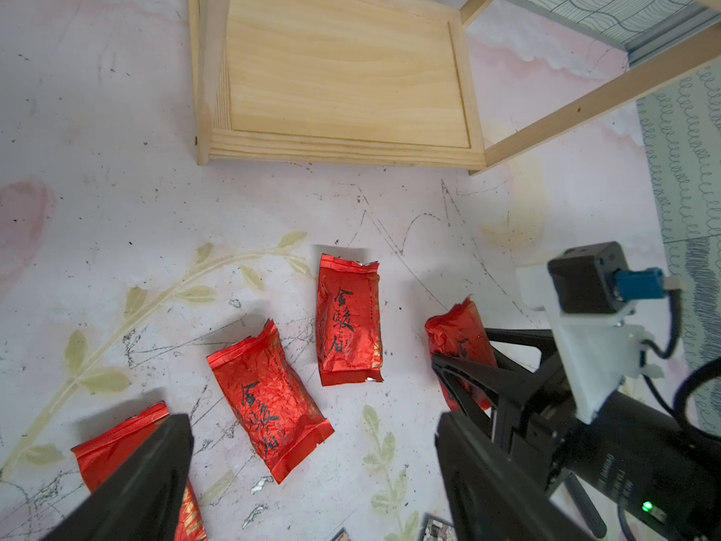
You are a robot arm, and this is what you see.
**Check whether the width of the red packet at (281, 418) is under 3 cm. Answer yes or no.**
no

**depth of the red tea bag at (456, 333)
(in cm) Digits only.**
26.9

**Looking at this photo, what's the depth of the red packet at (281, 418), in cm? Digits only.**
22.6

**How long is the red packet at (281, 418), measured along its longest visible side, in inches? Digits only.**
3.7

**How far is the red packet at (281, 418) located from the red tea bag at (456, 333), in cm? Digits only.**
15.8

